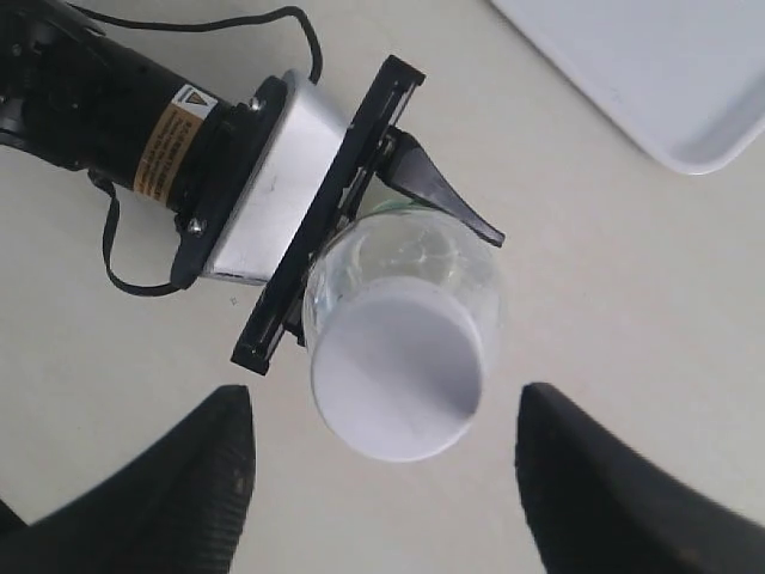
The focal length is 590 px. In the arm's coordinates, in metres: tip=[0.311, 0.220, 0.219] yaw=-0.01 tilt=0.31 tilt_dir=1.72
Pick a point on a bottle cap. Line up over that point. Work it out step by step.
Bottle cap: pixel (399, 373)
Spot straight below the gripper: (390, 403)
Offset right in the image ≈ 0.002 m
Offset up in the image ≈ 0.007 m
Image right, in the arm's axes = (cos(yaw), sin(yaw)) = (cos(-0.01), sin(-0.01)) = (1.000, -0.010)
Image up, in the arm's axes = (-sin(yaw), cos(yaw)) = (0.010, 1.000)
Move = offset right * image right + offset up * image up = 0.002 * (1.000, -0.010) + 0.007 * (0.010, 1.000) = (0.002, 0.007) m
Target = tip + move = (0.311, 0.220) + (0.002, 0.007) = (0.313, 0.227) m
Length of the move = sqrt(0.002^2 + 0.007^2) = 0.007 m
Already lined up (within 0.02 m)? 0.007 < 0.02, so yes
